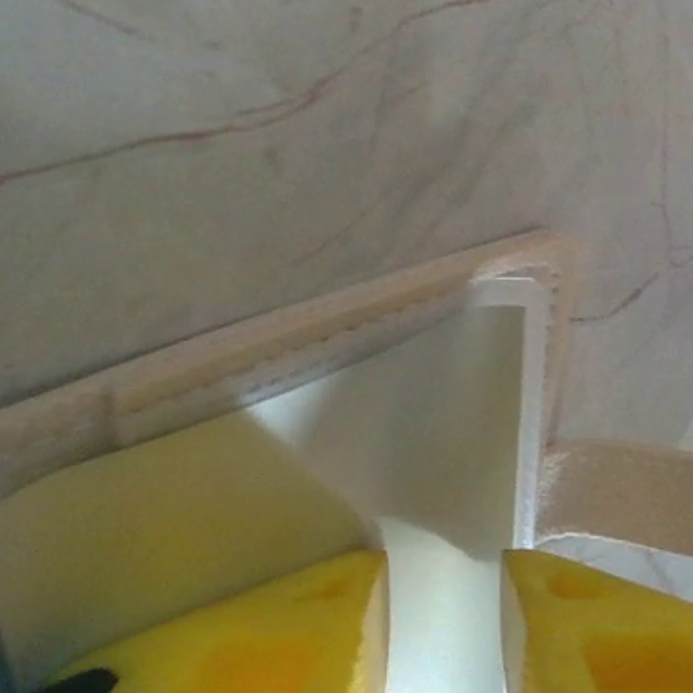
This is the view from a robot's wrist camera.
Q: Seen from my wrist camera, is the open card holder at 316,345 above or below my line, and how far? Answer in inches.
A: 1.4 in up
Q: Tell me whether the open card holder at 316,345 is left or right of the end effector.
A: left
